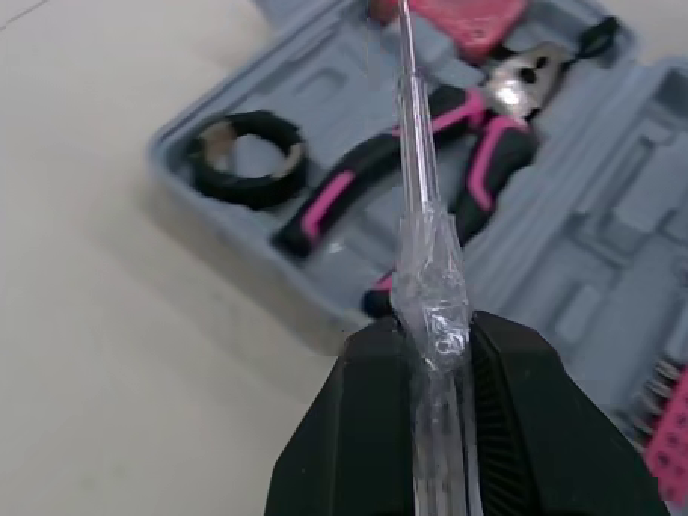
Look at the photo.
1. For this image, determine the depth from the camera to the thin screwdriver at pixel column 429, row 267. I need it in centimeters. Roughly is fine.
9 centimeters, roughly.
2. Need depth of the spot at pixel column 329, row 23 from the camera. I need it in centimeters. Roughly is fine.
It's about 25 centimeters away.
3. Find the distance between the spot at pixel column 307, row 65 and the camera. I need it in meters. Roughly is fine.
That's 0.25 meters.
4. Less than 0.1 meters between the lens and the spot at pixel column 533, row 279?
no
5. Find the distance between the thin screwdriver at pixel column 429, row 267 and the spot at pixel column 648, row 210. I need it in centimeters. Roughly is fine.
16 centimeters
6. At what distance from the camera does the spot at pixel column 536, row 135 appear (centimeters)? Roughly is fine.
Roughly 23 centimeters from the viewpoint.
